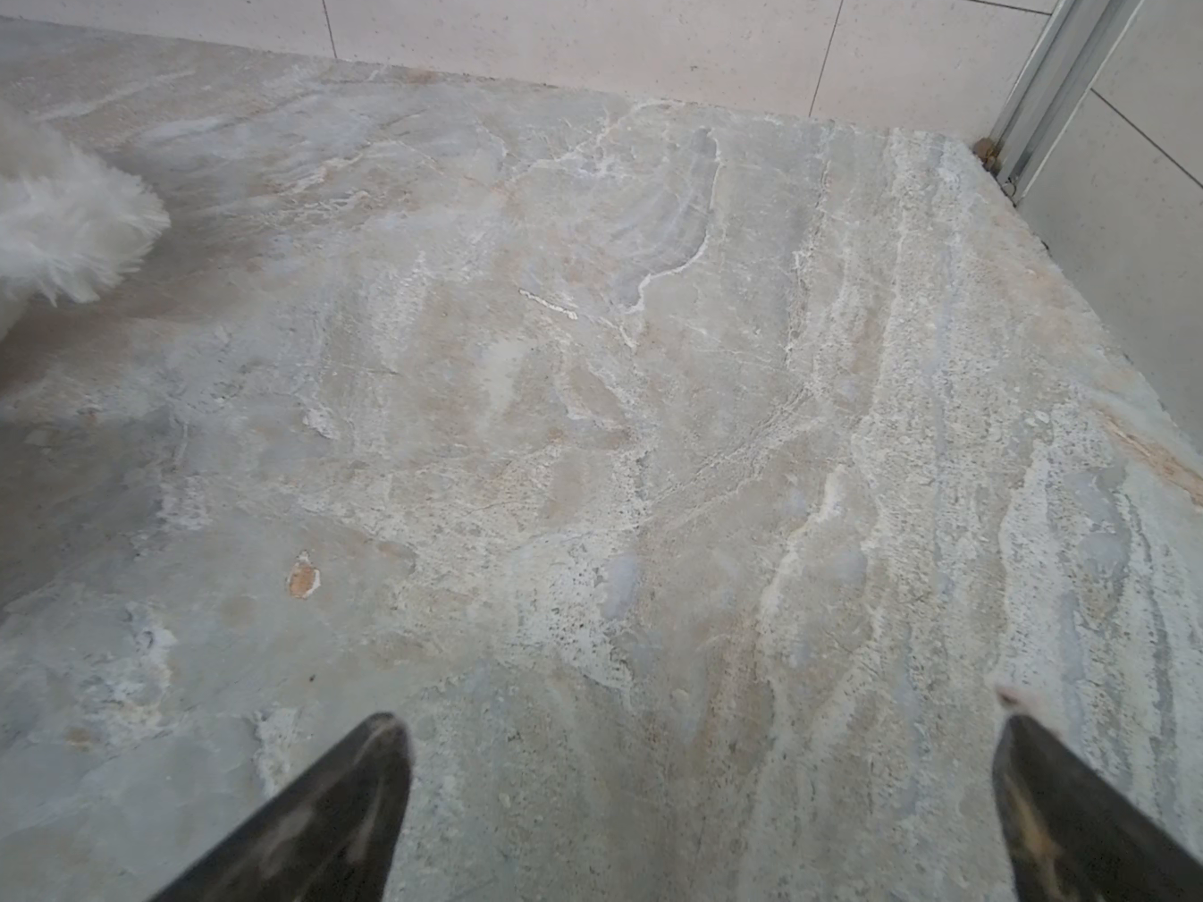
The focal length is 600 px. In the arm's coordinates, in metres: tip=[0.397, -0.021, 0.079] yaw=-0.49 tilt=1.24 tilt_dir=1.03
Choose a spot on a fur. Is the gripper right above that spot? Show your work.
Fur: pixel (0, 218)
Going straight down, the gripper lands at: (638, 845)
Offset right in the image ≈ -0.182 m
Offset up in the image ≈ 0.117 m
Image right, in the arm's axes = (cos(yaw), sin(yaw)) = (cos(-0.49), sin(-0.49)) = (0.882, -0.471)
Image up, in the arm's axes = (-sin(yaw), cos(yaw)) = (0.471, 0.882)
Move = offset right × image right + offset up × image up = -0.182 × (0.882, -0.471) + 0.117 × (0.471, 0.882) = (-0.105, 0.189) m
Target = tip + move = (0.397, -0.021) + (-0.105, 0.189) = (0.292, 0.168) m
Length of the move = √((-0.105)² + 0.189²) = 0.216 m
Lined up (within 0.02 m)? 0.216 ≥ 0.02, so no
